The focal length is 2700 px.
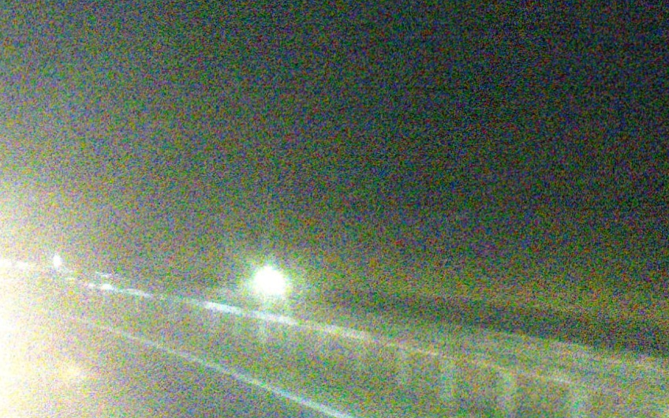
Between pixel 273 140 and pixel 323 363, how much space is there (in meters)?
26.3

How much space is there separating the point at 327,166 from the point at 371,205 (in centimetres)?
809

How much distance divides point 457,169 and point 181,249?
15376mm

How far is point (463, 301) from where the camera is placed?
1203 inches

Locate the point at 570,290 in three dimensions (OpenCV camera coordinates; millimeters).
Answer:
(2347, 806, 27007)

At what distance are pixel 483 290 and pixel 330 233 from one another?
12.3 m

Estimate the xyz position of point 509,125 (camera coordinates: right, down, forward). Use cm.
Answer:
(236, -111, 3676)

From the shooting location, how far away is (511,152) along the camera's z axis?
36.7m

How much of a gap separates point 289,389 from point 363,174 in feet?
61.6

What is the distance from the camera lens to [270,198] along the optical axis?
51.8 metres

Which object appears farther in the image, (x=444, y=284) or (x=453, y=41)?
(x=453, y=41)

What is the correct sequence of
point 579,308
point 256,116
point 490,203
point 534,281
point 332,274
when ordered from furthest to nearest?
point 256,116 > point 332,274 > point 490,203 > point 534,281 > point 579,308

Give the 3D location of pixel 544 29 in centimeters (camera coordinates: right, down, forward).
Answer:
(295, -251, 3830)

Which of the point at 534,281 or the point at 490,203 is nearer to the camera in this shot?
the point at 534,281

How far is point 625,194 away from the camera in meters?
30.2

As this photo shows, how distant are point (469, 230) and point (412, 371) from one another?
5.79 metres

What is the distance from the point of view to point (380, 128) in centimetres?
4441

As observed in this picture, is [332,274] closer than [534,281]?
No

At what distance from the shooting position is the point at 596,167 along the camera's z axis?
107 feet

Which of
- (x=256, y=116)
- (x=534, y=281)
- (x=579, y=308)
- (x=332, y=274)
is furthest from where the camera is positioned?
(x=256, y=116)

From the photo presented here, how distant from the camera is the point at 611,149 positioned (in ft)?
107

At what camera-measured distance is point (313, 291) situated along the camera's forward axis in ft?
130

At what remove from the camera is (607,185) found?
103 ft
